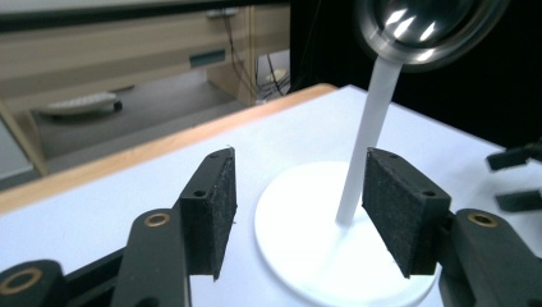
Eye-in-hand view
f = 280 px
| pixel 237,81 minus pixel 146,228 depth | 172.4 cm. |
| depth reading for pixel 423,292 | 26.6 cm. |
| farther one between pixel 320,105 and pixel 180,129 | Pixel 180,129. |
